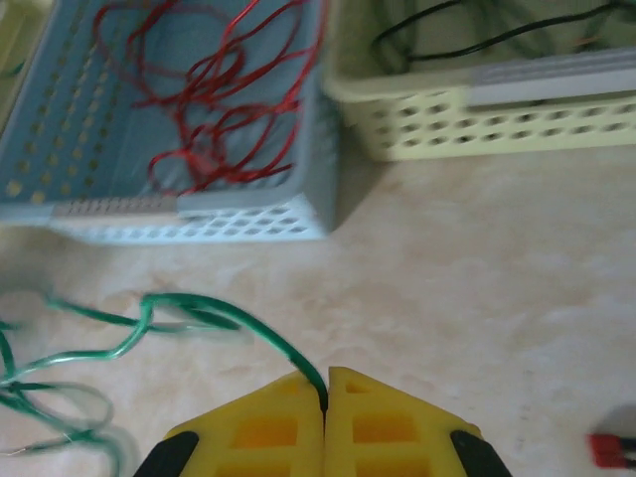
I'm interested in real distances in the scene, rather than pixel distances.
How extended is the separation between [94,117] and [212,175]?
0.11 meters

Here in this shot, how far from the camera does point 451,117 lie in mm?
200

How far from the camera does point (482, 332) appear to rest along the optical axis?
0.675 ft

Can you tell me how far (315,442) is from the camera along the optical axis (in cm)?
6.1

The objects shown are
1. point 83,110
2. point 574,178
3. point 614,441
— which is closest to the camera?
point 614,441

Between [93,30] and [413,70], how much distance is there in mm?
254

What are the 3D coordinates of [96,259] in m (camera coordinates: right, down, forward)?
(-0.171, 0.013, 0.300)

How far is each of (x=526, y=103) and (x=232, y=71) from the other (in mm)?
228

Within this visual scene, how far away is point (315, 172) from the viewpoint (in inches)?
7.83

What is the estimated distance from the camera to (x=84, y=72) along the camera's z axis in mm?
301

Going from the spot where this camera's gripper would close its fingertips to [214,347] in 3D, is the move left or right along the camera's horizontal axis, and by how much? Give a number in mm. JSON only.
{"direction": "left", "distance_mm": 66}

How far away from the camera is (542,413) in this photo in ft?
0.61

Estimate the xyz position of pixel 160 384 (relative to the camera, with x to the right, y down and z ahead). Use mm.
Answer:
(-101, 91, 249)

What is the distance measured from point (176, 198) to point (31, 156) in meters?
0.15

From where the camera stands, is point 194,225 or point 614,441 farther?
point 194,225

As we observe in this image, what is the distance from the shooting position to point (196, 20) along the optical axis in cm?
36.2

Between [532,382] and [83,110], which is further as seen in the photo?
[83,110]

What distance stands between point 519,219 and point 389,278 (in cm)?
8.1

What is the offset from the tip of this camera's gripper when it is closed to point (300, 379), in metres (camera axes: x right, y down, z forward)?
(-0.004, -0.006, -0.009)

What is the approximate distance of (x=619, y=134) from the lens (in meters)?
0.20

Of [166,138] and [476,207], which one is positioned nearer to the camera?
[476,207]

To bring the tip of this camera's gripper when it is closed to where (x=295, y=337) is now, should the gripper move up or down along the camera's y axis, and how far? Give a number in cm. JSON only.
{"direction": "down", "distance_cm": 2.1}

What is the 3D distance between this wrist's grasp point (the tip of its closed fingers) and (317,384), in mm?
13

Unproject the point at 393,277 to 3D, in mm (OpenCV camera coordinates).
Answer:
(44, 21, 229)

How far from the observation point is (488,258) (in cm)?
21.8

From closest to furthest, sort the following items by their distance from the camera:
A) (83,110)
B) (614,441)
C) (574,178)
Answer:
(614,441), (574,178), (83,110)

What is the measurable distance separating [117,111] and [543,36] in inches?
12.85
